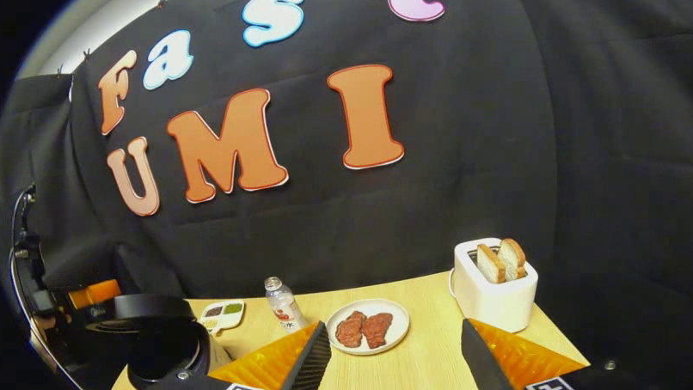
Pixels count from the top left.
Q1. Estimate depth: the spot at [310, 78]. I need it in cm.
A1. 68.5cm.

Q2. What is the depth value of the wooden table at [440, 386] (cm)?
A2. 36.2cm.

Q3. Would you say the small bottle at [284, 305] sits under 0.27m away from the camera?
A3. No.

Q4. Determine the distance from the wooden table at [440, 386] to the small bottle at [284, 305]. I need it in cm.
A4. 39.5cm.

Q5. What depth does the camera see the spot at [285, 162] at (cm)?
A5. 75.5cm.

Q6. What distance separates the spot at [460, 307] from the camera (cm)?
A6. 58.2cm.

